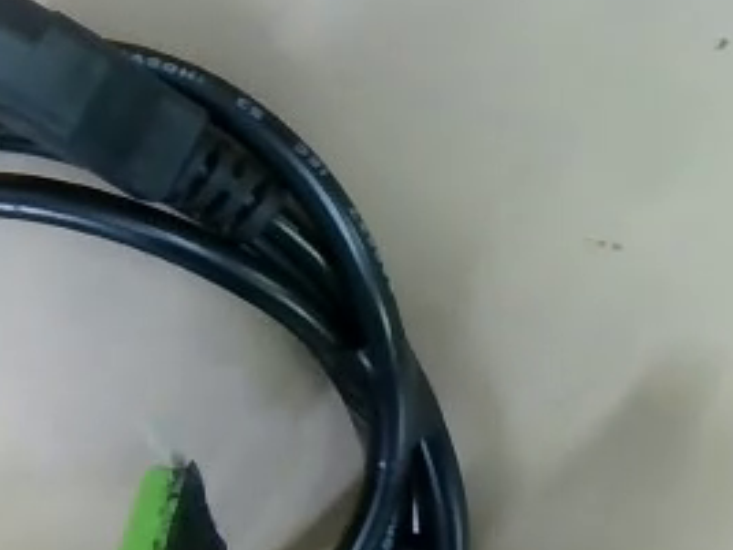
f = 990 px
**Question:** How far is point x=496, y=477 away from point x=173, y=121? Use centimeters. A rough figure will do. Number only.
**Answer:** 9

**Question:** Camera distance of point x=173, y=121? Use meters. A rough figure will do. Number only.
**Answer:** 0.13

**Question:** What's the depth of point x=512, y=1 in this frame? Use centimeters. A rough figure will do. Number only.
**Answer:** 14

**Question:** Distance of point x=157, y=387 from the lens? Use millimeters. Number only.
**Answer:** 174

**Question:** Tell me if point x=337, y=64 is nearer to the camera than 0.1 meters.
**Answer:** no

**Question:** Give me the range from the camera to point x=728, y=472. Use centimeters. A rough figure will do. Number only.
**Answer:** 17

